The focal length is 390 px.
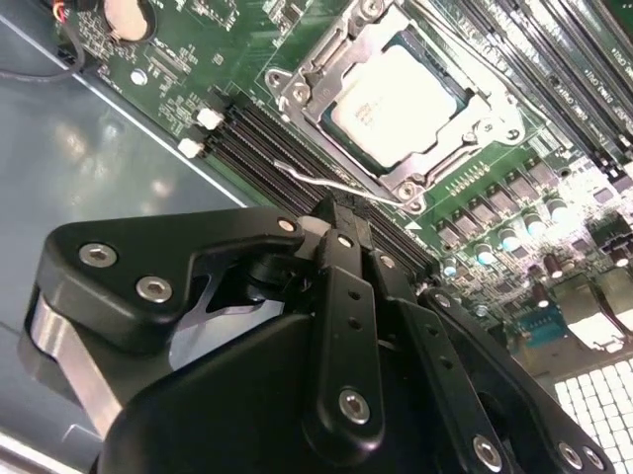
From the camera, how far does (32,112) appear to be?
0.604 feet

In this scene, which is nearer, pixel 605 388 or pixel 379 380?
pixel 379 380

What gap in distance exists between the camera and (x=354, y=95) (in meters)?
0.17

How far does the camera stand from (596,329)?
7.56 inches

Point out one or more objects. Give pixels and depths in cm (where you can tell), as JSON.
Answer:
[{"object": "cpu cover", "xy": [304, 87], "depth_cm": 17.3}, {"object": "thin wire lever", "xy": [320, 180]}]

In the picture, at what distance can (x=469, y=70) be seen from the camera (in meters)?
0.16

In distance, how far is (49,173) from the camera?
218mm

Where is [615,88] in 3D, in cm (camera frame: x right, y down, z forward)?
(11.8, -5.8, 15.2)

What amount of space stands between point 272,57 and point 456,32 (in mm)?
77

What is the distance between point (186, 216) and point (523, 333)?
223mm

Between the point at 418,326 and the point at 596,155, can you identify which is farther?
the point at 596,155

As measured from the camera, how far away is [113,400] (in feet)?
0.20

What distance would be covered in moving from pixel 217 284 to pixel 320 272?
0.085 feet

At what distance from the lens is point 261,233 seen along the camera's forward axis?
0.10 meters

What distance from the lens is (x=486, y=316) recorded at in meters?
0.24

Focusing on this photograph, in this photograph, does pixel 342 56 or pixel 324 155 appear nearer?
pixel 342 56

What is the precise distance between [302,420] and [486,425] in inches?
1.35

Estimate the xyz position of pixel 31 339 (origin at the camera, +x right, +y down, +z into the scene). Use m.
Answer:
(-0.055, 0.020, 0.075)
